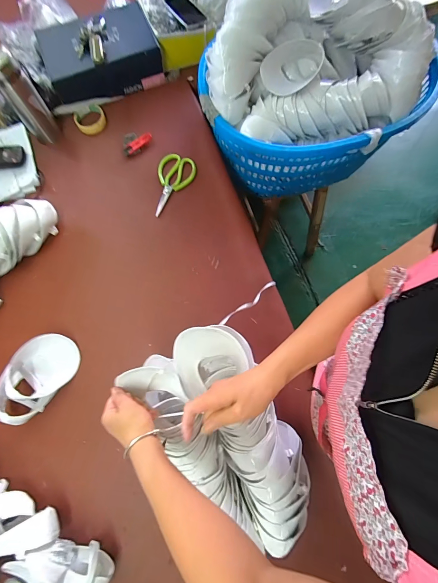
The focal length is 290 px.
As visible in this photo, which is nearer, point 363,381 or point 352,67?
point 363,381

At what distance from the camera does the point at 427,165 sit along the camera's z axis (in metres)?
1.522

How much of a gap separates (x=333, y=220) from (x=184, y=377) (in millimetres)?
1267

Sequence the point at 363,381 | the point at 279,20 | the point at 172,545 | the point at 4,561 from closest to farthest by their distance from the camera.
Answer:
1. the point at 363,381
2. the point at 172,545
3. the point at 4,561
4. the point at 279,20

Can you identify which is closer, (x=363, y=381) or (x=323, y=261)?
(x=363, y=381)

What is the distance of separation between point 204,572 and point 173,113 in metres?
1.018

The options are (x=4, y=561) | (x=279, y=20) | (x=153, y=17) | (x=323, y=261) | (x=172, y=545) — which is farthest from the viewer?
(x=323, y=261)

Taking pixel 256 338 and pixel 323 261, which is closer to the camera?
pixel 256 338

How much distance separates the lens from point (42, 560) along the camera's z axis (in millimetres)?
473

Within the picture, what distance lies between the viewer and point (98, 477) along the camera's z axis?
590mm

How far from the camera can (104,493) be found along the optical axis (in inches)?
23.04

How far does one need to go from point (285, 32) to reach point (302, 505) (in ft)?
3.598

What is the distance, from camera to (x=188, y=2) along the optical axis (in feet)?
2.886

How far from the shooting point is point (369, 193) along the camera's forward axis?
147.4 centimetres

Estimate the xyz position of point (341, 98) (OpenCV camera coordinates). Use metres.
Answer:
(0.294, -0.462, 0.713)

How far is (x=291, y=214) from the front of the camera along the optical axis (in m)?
1.603

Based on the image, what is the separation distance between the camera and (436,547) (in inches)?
7.58

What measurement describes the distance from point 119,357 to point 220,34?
30.94 inches

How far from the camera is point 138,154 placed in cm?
83.0

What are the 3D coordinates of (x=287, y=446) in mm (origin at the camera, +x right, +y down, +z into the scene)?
(135, 311, 567)

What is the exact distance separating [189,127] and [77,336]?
66.9 centimetres

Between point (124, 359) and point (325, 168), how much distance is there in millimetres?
752

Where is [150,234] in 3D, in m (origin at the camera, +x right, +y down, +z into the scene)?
(-0.179, -0.147, 0.751)
